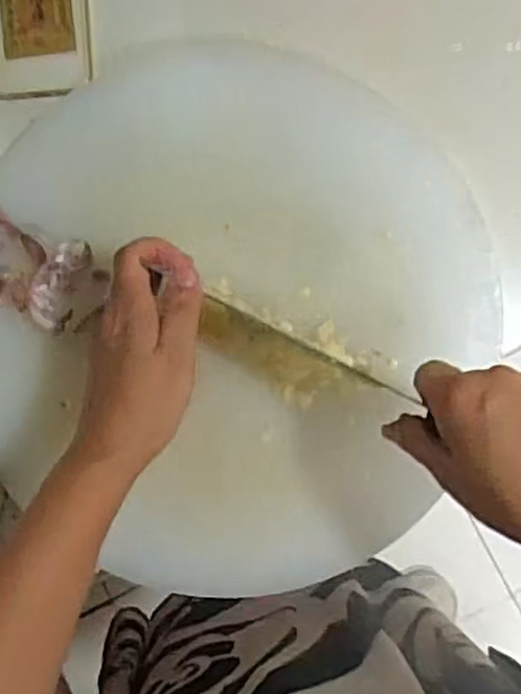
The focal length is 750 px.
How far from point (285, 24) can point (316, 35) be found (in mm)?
23

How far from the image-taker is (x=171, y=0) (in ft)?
1.711

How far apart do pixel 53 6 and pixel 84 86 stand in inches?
2.29

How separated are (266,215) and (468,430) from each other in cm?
21.6

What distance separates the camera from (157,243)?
0.441m

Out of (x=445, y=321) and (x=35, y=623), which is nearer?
(x=35, y=623)

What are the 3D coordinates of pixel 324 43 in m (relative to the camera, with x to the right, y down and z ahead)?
(0.044, -0.208, 0.518)

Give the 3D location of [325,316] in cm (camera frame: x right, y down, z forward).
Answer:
(4.3, -2.1, 50.5)

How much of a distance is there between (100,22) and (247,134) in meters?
0.129

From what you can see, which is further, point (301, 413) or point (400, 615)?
point (400, 615)

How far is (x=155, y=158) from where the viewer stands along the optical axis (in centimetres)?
51.0

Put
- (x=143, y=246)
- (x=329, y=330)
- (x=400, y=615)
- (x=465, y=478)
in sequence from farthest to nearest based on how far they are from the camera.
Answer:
(x=400, y=615), (x=329, y=330), (x=143, y=246), (x=465, y=478)

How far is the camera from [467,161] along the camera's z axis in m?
0.516

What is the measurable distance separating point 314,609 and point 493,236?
1.056 feet

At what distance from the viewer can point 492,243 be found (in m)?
0.517

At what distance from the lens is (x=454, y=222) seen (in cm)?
51.8

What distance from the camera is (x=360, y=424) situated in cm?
50.7

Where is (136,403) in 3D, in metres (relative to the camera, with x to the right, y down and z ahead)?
(-0.065, 0.030, 0.390)

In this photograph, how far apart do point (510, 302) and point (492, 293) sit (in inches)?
0.56

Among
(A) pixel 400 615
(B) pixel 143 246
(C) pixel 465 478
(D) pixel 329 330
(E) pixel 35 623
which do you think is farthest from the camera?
(A) pixel 400 615

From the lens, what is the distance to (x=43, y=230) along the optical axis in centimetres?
48.7

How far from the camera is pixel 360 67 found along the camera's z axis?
20.27 inches
